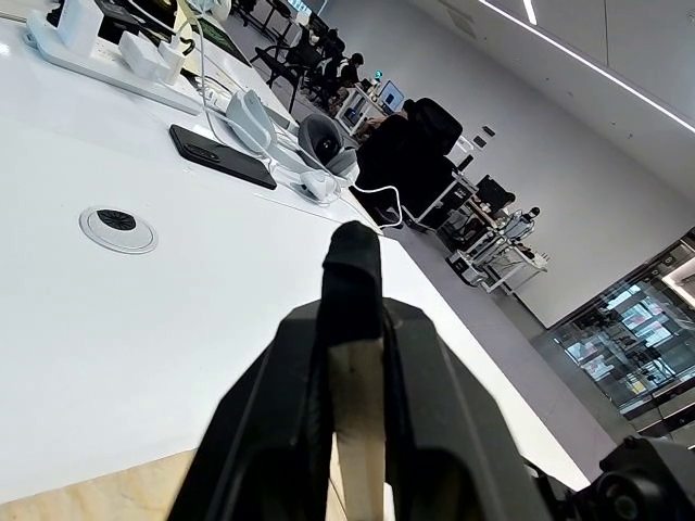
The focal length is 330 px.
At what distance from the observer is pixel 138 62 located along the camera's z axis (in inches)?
18.07

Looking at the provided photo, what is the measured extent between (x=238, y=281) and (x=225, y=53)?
103.9 centimetres

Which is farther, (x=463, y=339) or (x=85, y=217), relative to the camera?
(x=463, y=339)

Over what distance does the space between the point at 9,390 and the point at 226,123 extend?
0.599 metres

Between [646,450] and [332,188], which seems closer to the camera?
[646,450]

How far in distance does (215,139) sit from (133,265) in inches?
14.72

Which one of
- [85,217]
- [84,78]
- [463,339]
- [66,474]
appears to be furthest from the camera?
[463,339]

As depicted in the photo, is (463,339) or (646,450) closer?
(646,450)

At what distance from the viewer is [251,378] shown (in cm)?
6.8

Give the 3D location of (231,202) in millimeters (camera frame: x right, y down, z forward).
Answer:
(-169, -114, 452)

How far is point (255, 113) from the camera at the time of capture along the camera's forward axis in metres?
0.620

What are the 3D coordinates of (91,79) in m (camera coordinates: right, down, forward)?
(-0.356, -0.278, 0.442)

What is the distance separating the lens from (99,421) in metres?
0.189

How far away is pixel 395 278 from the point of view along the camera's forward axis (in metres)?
0.643

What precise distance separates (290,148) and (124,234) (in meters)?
0.527

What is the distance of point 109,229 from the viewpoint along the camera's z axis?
28.4cm

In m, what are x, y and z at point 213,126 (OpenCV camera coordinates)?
(-0.255, -0.287, 0.595)

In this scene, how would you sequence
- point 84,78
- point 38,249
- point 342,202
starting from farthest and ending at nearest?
1. point 342,202
2. point 84,78
3. point 38,249

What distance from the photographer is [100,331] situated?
22.4 cm

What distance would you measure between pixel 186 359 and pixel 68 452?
87 mm

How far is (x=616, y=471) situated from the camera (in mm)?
181

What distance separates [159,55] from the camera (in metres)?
0.481

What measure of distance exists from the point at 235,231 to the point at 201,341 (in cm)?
18.0
